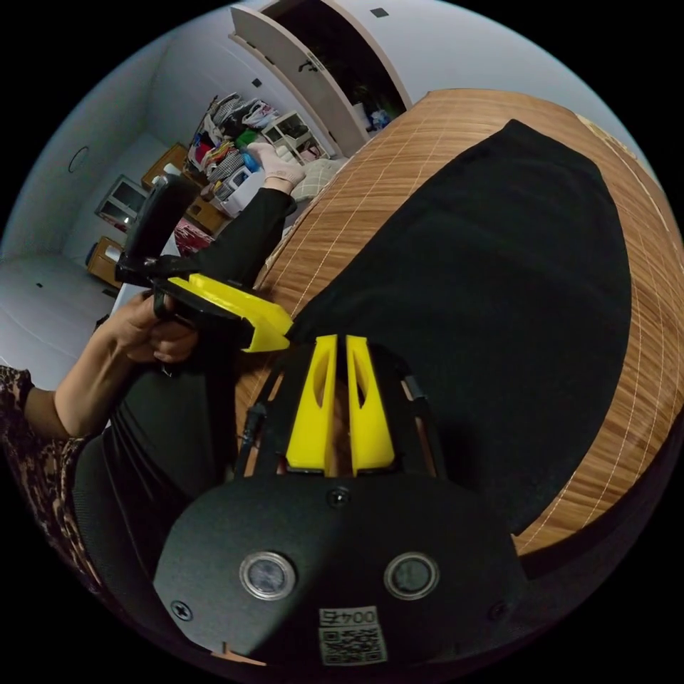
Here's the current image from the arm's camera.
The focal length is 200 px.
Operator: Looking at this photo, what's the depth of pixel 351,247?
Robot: 27.2cm
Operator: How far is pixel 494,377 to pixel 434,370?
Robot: 5.4cm
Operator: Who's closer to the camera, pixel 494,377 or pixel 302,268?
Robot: Pixel 494,377
